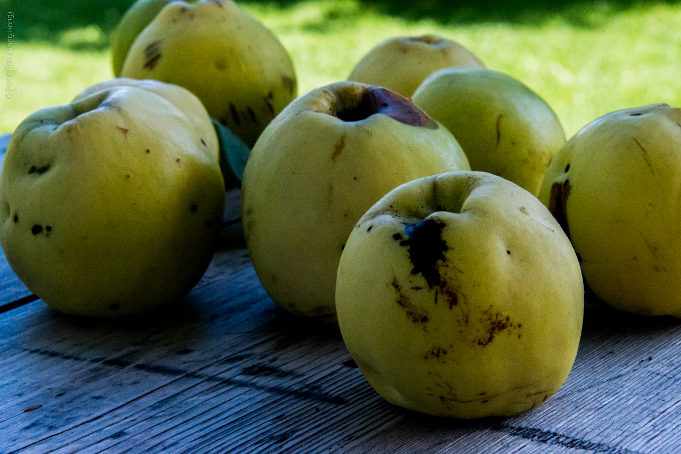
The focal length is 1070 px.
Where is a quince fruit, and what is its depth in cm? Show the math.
Location: (460, 297)
Opposite edges: (368, 210), (558, 388)
Span in pixels = √((558 − 368)² + (388 − 210)²) = 260 px
Real span ≈ 8.1 cm
Distance = focal length × real span / span in pixels = 1070 × 8.1 / 260 = 33.3 cm
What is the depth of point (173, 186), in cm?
42.2
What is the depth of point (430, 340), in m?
0.33
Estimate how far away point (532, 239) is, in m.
0.34
